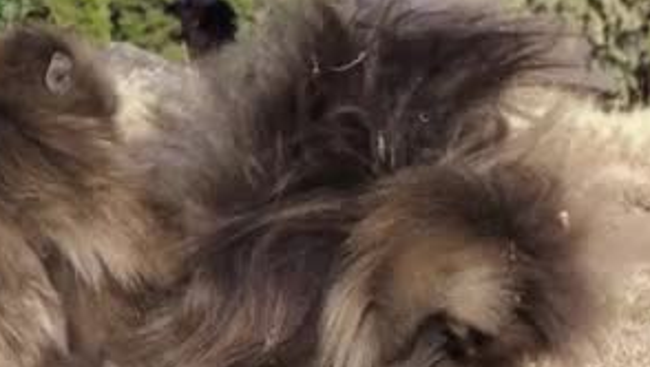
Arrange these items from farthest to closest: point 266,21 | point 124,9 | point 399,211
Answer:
point 124,9 → point 266,21 → point 399,211

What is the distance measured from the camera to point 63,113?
4498 millimetres

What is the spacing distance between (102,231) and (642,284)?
483 cm

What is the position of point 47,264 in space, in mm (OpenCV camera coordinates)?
(-626, 182, 4276)

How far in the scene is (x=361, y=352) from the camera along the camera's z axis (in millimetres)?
4047

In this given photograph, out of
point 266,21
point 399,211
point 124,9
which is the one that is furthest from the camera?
point 124,9

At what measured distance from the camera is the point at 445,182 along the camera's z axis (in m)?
4.20

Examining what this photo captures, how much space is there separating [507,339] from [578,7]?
14.6m

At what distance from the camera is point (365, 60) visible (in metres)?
4.55

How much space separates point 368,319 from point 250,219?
1.37 feet

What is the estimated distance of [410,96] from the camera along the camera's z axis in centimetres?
447

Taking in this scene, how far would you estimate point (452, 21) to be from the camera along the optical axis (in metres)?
4.70

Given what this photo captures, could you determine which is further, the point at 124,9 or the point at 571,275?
the point at 124,9

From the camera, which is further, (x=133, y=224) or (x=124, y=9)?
(x=124, y=9)

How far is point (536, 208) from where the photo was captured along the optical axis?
166 inches

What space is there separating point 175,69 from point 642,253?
1.52 metres

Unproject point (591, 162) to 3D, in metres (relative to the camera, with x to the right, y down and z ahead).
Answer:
(0.63, -0.05, 4.60)

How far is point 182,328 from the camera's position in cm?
429

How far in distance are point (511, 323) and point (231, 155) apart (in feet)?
2.60

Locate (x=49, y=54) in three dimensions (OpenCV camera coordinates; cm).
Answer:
(-67, -32, 465)

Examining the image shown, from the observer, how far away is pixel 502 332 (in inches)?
165

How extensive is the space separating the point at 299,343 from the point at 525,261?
0.52 m

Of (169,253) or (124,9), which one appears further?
(124,9)
